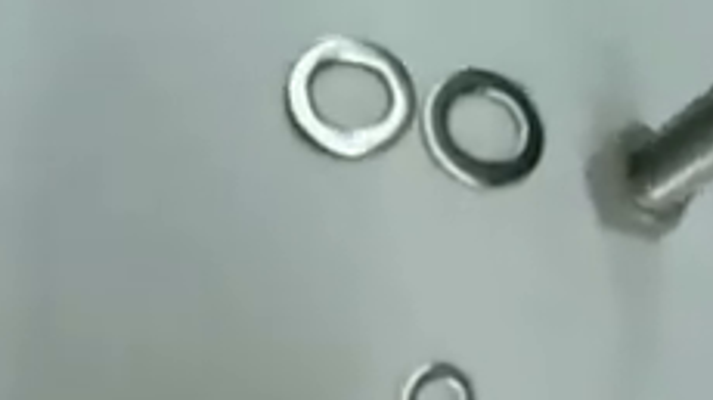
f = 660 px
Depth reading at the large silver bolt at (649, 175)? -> About 15.0 centimetres.
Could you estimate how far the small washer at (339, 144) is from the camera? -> About 17.0 centimetres from the camera.
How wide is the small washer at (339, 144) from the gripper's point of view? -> I'd say 3.4 centimetres.
